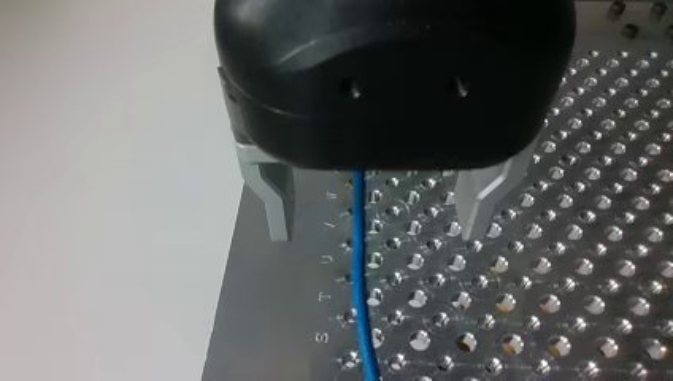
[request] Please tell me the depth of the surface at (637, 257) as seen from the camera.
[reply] 24 cm
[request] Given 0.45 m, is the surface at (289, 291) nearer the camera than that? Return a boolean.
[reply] true
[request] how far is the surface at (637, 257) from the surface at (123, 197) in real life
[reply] 29 cm
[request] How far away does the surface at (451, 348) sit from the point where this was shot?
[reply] 21 cm
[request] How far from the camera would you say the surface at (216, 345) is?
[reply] 21 cm
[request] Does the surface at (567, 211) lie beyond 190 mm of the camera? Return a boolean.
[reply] true
